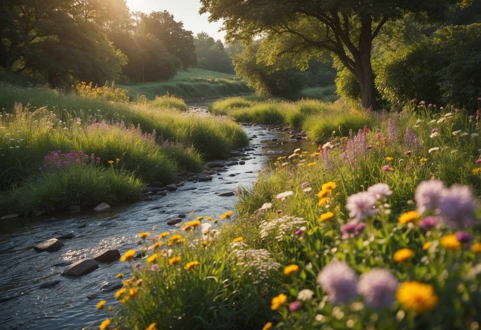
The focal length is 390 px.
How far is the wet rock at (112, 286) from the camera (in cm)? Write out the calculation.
Edges: (100, 287), (122, 283)
Physical span ≈ 26.9 cm
Apparent span = √((122 − 100)² + (287 − 283)²) = 22 px
Depth = focal length × physical span ÷ apparent span = 390 × 26.9 ÷ 22 = 476.9 cm
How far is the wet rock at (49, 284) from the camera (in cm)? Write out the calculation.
Edges: (38, 286), (60, 281)
Physical span ≈ 27.0 cm
Apparent span = √((60 − 38)² + (286 − 281)²) = 23 px
Depth = focal length × physical span ÷ apparent span = 390 × 27.0 ÷ 23 = 457.8 cm
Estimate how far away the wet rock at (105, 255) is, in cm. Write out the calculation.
Edges: (93, 258), (120, 253)
Physical span ≈ 37.7 cm
Apparent span = √((120 − 93)² + (258 − 253)²) = 27 px
Depth = focal length × physical span ÷ apparent span = 390 × 37.7 ÷ 27 = 544.6 cm
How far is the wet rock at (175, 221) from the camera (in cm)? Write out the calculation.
Edges: (167, 223), (181, 220)
Physical span ≈ 26.1 cm
Apparent span = √((181 − 167)² + (223 − 220)²) = 14 px
Depth = focal length × physical span ÷ apparent span = 390 × 26.1 ÷ 14 = 727.1 cm
